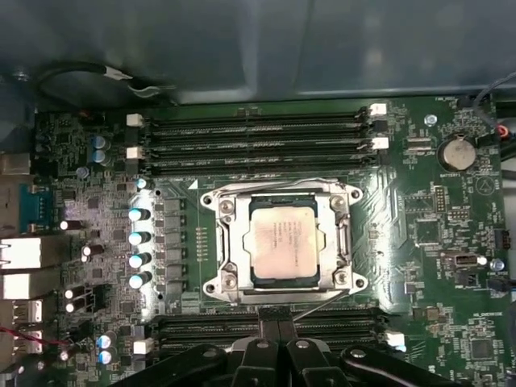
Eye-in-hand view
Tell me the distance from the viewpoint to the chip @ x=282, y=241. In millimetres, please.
195 mm
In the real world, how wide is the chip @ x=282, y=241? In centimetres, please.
4.3 cm
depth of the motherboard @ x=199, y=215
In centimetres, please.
20.5 cm
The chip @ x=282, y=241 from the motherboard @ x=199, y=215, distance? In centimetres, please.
5.5 cm
